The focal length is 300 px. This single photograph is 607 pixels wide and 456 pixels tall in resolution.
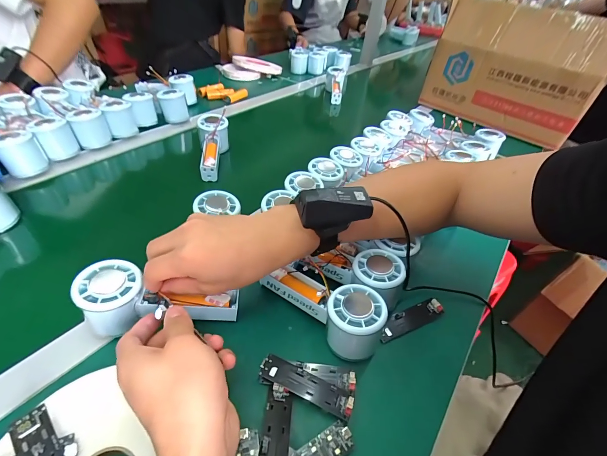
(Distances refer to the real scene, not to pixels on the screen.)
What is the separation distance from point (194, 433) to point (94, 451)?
11.6 centimetres

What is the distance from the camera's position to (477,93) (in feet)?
2.634

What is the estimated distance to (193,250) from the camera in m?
0.254

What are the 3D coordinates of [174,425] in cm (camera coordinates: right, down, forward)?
(-7.8, 11.9, 18.3)

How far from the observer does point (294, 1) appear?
4.553ft

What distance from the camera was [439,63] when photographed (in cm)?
82.4

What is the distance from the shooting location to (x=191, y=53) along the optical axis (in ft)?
3.481

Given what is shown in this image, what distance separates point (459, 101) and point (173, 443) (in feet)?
3.206

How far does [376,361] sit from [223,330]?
0.164m

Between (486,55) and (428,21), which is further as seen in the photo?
(428,21)

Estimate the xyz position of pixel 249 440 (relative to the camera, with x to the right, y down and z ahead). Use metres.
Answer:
(-0.045, 0.175, 0.249)

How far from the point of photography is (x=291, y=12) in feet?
4.759

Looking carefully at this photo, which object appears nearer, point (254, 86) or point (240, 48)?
point (254, 86)

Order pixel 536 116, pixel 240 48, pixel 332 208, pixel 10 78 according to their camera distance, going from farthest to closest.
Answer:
pixel 240 48 > pixel 536 116 > pixel 10 78 > pixel 332 208

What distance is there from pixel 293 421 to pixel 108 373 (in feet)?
0.559

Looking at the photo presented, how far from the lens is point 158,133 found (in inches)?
25.20

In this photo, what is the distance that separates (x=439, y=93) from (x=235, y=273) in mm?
864

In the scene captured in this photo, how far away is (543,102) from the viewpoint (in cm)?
72.0

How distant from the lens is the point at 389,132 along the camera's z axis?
24.13 inches

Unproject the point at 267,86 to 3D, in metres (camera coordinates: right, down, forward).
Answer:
(-0.112, -0.438, 0.933)

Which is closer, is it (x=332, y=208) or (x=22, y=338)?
(x=332, y=208)

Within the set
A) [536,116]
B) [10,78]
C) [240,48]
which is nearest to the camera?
[10,78]

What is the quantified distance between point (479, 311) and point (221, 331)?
0.314m
